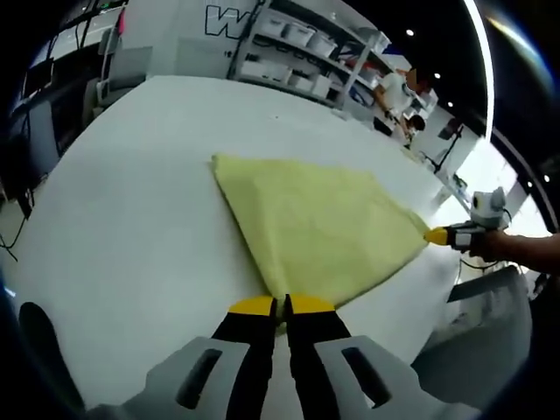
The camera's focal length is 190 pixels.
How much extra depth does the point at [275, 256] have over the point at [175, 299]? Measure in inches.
1.6
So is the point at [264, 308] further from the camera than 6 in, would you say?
no
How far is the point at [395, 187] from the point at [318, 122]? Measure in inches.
14.2
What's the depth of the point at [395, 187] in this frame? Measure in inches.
17.8
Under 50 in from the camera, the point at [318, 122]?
yes
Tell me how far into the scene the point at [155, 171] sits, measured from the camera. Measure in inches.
7.3
